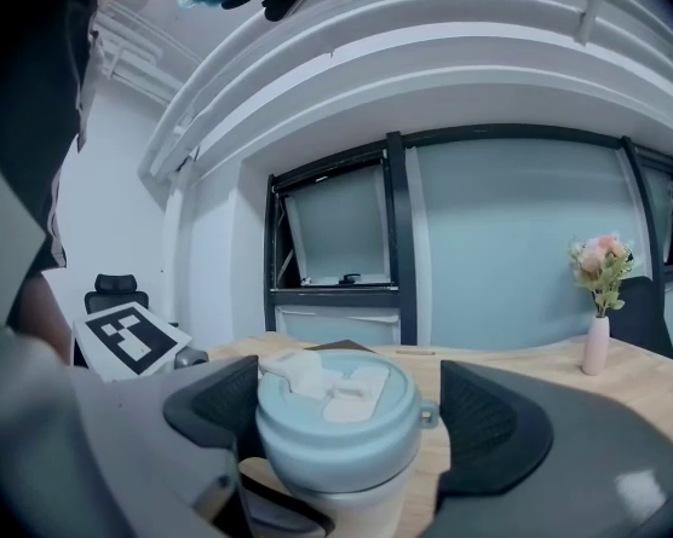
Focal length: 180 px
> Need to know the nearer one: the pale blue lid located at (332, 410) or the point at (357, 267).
I'd say the pale blue lid located at (332, 410).
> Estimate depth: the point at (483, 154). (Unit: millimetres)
The depth is 734 mm.
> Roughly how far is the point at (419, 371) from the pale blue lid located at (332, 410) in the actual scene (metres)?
Just about 0.454 m.
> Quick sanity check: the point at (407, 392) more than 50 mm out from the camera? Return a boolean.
true
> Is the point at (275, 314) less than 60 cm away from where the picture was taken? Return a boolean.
false
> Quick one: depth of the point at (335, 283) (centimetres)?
It's 135.9 cm away.
